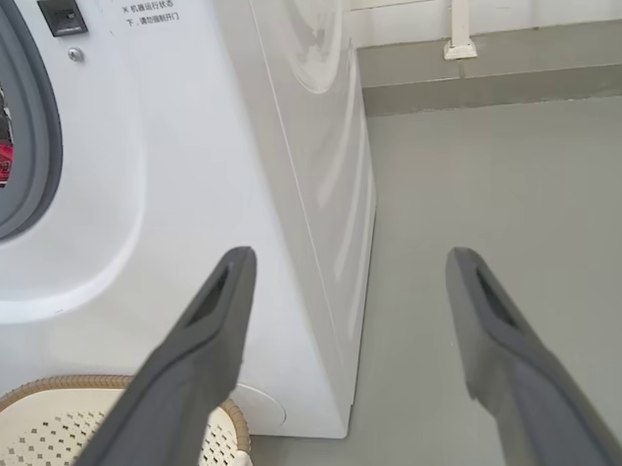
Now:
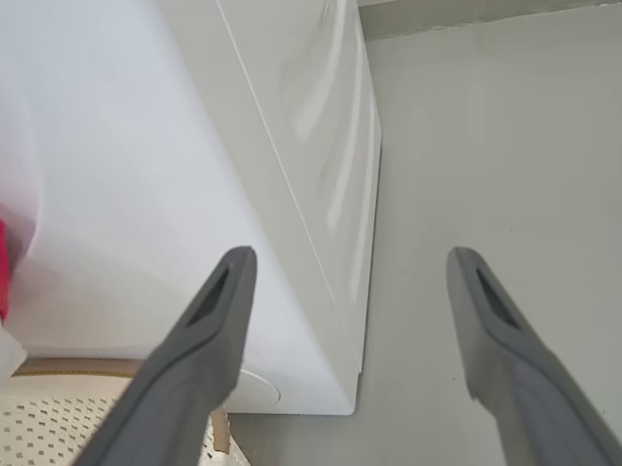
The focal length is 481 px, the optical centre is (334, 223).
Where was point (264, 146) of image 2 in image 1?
[299, 210]
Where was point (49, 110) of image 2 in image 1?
[160, 179]
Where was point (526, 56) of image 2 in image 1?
[505, 139]
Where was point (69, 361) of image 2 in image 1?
[110, 378]
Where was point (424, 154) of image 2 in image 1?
[414, 219]
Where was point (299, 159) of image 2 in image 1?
[319, 220]
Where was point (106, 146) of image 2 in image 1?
[193, 205]
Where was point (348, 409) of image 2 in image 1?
[342, 434]
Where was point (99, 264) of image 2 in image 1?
[162, 293]
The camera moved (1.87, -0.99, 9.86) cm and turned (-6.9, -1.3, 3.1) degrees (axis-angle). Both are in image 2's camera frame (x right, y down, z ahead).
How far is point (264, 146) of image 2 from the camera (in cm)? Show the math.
Same point in image 1: (299, 210)
Lens distortion: small
Corrected for the turn = (299, 210) rotated by (6.9, 1.3, -3.1) degrees = (307, 153)
Disparity in x = 307 − 264 = 43 px
Pixels from centre = 307 − 334 = -27 px
Depth = (focal length × move right − pixels from centre × move ahead) / disparity = (481 × 1.87 − (-27) × 9.86) / 43 = (899.47 − (-266.22)) / 43 = 1165.69 / 43 = 27.1 cm
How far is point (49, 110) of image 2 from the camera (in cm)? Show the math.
Same point in image 1: (160, 179)
Lens distortion: small
Corrected for the turn = (160, 179) rotated by (6.9, 1.3, -3.1) degrees = (166, 130)
Disparity in x = 166 − 49 = 117 px
Pixels from centre = 166 − 334 = -168 px
Depth = (focal length × move right − pixels from centre × move ahead) / disparity = (481 × 1.87 − (-168) × 9.86) / 117 = (899.47 − (-1656.48)) / 117 = 2555.95 / 117 = 21.8 cm
